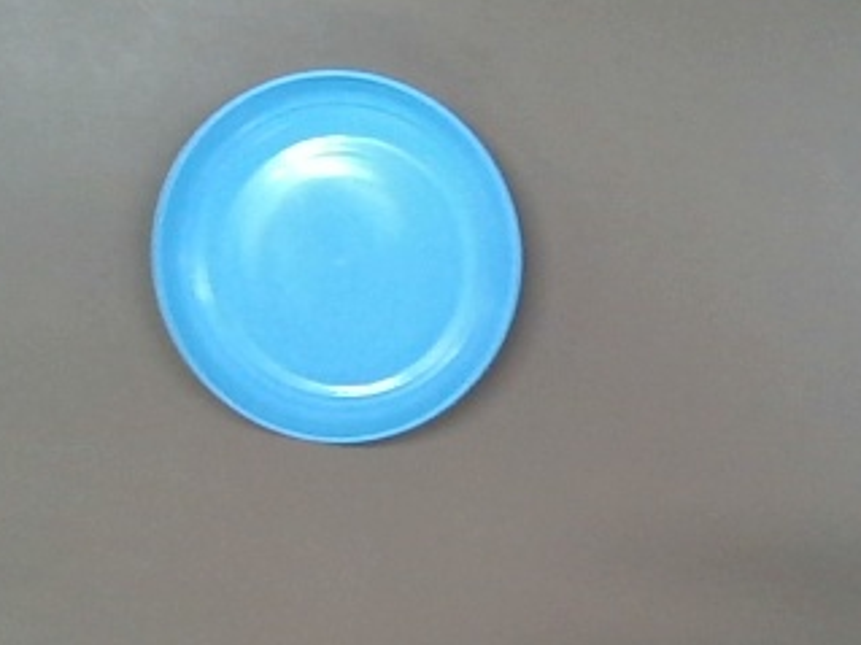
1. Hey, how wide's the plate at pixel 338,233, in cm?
20.1 cm
